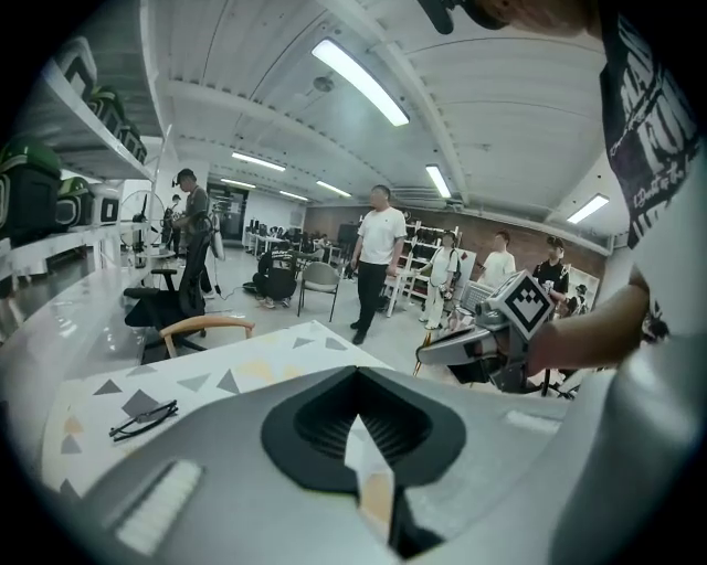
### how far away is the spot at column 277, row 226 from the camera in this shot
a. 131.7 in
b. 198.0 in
b

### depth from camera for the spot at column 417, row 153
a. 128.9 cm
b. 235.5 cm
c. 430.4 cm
b

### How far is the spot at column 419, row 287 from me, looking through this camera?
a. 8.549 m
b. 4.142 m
b

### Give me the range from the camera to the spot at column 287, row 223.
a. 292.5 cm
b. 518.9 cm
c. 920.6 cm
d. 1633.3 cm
b

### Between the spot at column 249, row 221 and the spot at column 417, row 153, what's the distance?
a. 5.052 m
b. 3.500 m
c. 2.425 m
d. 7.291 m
a

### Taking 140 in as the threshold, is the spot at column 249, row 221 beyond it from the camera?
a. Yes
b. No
a

